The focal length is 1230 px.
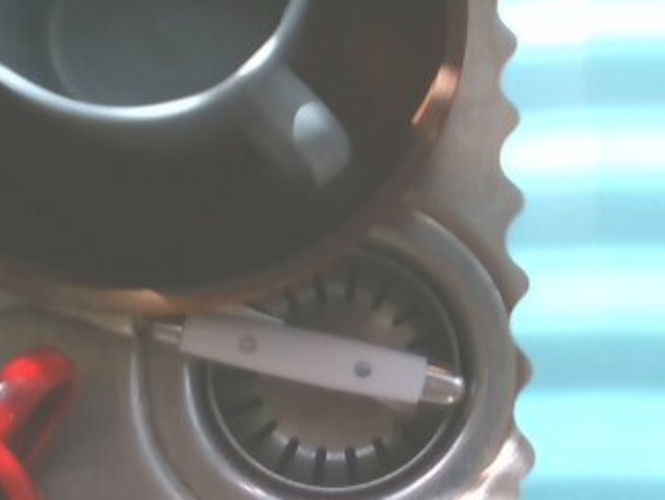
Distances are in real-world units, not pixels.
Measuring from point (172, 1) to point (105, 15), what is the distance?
0.02 metres

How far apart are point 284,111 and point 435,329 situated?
106mm

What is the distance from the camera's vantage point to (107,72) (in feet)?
1.23

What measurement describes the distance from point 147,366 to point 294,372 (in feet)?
0.15

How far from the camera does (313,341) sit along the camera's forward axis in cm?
37.4

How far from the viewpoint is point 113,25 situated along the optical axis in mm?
377

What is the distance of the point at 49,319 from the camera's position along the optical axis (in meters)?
0.39

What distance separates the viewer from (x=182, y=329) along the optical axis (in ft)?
1.23

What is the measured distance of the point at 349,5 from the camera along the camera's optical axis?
37.5cm

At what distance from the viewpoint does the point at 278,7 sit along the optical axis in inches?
14.55

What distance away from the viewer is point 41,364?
33.0 centimetres

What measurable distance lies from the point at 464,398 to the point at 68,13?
0.542 ft

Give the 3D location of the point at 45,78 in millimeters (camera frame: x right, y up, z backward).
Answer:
(-82, 49, -367)

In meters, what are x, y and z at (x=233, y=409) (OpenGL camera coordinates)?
(-0.030, -0.049, -0.388)

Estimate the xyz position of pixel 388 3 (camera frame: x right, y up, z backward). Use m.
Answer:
(0.016, 0.073, -0.365)

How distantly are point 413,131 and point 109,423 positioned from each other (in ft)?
0.42

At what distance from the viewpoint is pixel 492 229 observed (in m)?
0.39
